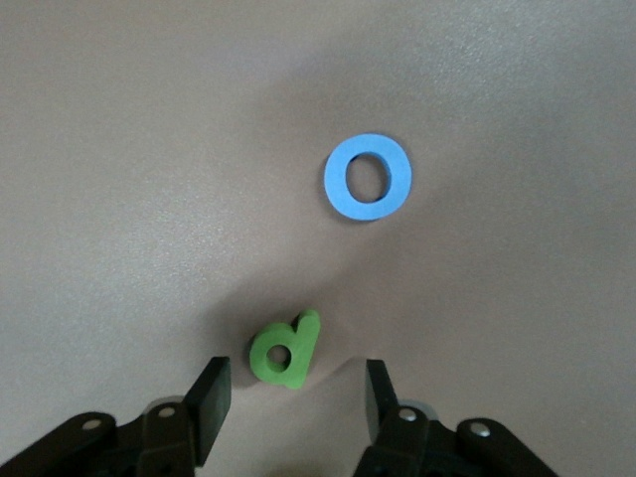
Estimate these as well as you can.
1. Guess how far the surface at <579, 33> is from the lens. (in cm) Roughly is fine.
It's about 14 cm away.
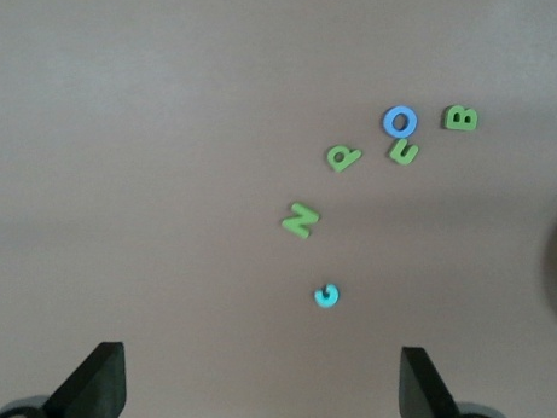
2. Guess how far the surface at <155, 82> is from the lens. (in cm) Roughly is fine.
It's about 48 cm away.
